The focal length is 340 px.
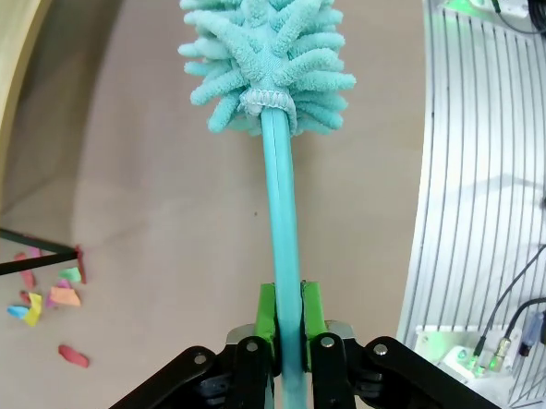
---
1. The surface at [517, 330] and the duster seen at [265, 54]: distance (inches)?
26
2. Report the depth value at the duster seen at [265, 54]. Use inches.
4
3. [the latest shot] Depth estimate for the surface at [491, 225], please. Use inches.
20
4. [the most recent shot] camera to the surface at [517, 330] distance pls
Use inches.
19
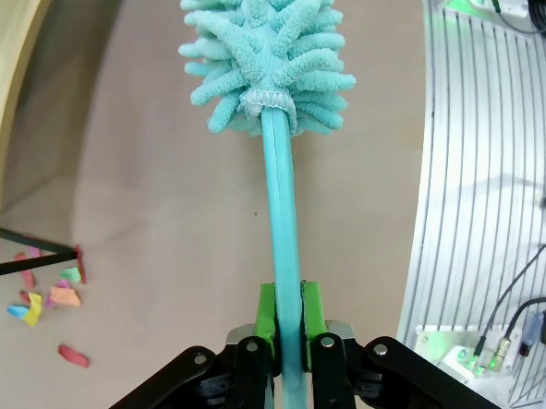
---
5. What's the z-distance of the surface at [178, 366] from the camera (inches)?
4
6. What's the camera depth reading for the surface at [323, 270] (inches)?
14
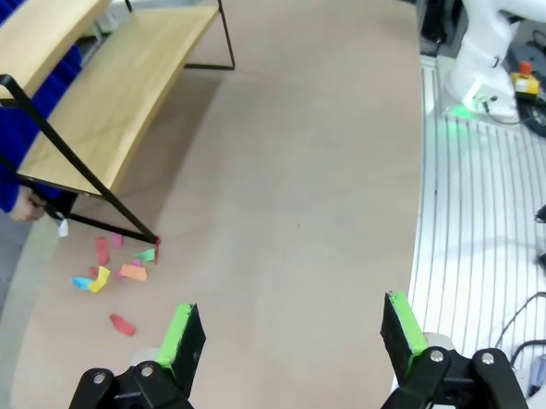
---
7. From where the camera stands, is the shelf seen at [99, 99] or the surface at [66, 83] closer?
shelf seen at [99, 99]
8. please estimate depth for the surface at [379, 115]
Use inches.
23
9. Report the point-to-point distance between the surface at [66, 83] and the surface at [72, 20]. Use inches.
17
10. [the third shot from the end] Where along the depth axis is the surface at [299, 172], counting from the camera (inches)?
14
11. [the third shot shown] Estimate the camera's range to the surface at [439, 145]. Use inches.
29
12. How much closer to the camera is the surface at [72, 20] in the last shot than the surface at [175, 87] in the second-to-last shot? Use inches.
4
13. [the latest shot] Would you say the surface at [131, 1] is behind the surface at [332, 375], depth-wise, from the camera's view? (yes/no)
Yes
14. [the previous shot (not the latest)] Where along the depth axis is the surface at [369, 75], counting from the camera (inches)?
14
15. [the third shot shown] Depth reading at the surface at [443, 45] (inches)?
72
